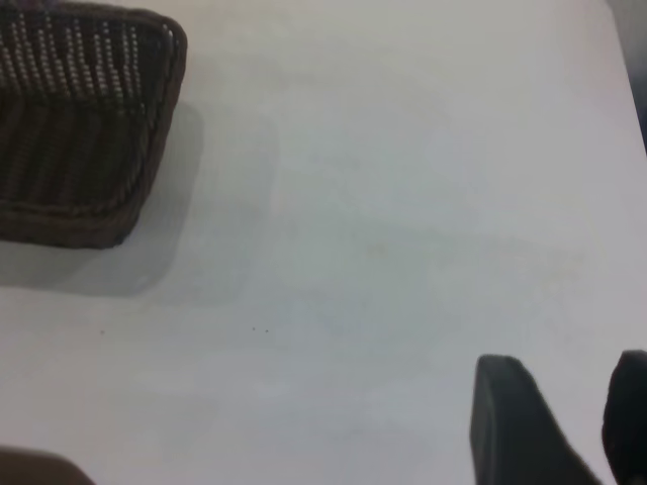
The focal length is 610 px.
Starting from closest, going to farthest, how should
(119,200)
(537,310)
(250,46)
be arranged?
(119,200) < (537,310) < (250,46)

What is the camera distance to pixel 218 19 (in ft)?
2.039

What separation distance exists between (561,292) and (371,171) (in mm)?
184

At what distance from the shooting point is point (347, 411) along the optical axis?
1.400 feet

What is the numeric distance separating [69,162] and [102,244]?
0.292ft

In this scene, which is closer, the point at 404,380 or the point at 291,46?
the point at 404,380

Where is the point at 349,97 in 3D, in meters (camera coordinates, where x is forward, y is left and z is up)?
(0.581, -0.029, 0.142)

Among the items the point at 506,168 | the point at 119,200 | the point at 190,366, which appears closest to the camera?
the point at 119,200

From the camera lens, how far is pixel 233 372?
43.5 centimetres

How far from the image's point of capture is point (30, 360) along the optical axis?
0.429m

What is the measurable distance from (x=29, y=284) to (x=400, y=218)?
29.2cm

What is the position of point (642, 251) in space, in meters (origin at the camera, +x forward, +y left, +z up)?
(0.517, -0.270, -0.003)

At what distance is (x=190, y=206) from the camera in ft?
1.655

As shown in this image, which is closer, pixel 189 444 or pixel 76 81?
pixel 189 444

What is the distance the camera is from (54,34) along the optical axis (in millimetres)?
487

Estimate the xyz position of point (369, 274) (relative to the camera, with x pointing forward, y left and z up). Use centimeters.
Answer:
(48.4, -4.1, -2.1)

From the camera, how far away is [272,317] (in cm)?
45.9

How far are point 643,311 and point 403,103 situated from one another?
272 mm

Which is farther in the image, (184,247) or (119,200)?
(184,247)

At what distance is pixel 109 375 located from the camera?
1.402ft

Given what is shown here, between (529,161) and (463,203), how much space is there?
8.3cm

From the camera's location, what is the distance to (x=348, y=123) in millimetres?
564

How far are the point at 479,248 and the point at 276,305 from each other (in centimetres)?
17.4
